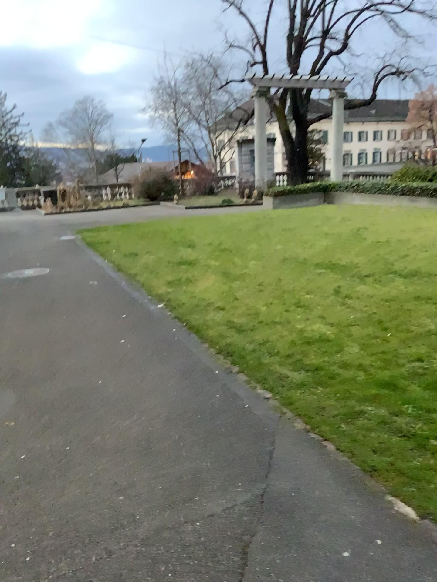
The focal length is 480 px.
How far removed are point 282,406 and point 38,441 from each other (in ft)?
4.85

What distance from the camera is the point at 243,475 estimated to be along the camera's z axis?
240 cm

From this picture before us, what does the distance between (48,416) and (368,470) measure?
1.97 meters

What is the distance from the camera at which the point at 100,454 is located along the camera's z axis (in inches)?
104

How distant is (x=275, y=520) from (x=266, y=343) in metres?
2.13

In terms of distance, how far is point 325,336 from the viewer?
4.10 meters

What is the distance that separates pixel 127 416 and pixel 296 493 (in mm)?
1246

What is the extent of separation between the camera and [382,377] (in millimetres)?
3328

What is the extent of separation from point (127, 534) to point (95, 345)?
250 cm

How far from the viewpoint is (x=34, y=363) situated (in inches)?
159

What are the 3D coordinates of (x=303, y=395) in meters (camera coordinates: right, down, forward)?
(0.56, 0.73, 3.20)

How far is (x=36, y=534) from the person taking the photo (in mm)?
2072

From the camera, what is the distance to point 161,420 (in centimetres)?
298

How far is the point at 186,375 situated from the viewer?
12.0ft

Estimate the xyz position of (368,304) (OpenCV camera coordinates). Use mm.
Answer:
(1497, 199, 4797)

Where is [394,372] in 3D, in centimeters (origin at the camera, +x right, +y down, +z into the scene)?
(123, 62, 338)

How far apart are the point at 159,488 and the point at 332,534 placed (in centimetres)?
83

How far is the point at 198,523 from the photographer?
208 cm
